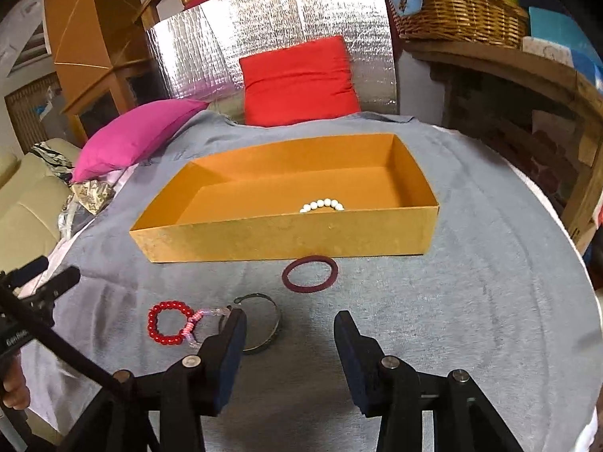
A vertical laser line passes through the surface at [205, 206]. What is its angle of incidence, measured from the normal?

1 deg.

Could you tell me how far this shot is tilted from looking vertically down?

51 deg.

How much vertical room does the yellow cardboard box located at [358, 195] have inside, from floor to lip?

0.06m.

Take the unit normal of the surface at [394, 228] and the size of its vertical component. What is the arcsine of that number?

0 deg.

